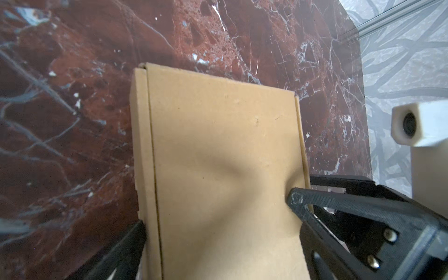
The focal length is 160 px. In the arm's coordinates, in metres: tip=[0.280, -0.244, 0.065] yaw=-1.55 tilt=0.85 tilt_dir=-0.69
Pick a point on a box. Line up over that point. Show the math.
Box: at (218, 145)
Going straight down, the gripper lands at: (213, 225)
Gap right in the image ≈ 0.002 m
Gap up in the image ≈ 0.048 m
Image right, in the arm's axes = (cos(yaw), sin(yaw)) = (cos(-1.55), sin(-1.55)) = (0.021, -1.000)
Image up, in the arm's axes = (-sin(yaw), cos(yaw)) = (1.000, 0.021)
Move = gap right · image right + gap up · image up = 0.002 · (0.021, -1.000) + 0.048 · (1.000, 0.021) = (0.048, -0.001) m
Goal = tip + move = (0.280, -0.244) + (0.048, -0.001) = (0.328, -0.245) m
Distance to move = √(0.048² + (-0.001)²) = 0.048 m
Already lined up (within 0.02 m)? 0.048 ≥ 0.02, so no
